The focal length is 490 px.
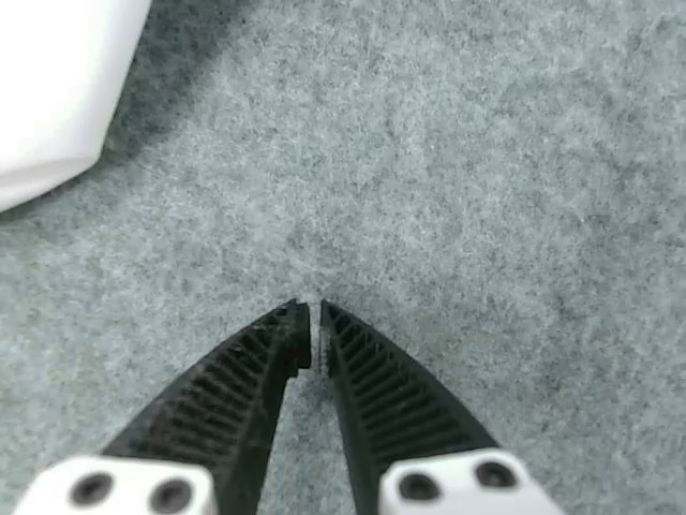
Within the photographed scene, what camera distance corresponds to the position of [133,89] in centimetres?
13.5

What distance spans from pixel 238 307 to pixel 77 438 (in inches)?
2.12

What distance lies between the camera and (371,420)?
0.091m

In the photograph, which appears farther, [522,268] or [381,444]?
[522,268]

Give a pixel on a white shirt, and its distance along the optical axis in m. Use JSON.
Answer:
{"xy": [59, 87], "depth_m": 0.120}

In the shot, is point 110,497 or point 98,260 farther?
point 98,260

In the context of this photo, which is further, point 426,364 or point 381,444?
point 426,364

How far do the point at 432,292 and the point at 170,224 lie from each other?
0.249 ft

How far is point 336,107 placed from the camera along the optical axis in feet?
0.457

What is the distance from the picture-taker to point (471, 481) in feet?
0.241

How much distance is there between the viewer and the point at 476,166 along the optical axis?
0.142 metres

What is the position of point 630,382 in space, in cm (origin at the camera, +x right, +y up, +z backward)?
(8.8, -3.9, -14.6)

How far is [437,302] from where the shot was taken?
0.459 ft

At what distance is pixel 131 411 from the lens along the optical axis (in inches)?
5.17

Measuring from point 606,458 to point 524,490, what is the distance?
0.304 feet

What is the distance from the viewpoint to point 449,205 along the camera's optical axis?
0.463 feet

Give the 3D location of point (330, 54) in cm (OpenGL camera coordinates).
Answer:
(-0.2, 5.6, -14.0)

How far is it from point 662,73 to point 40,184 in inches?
7.15
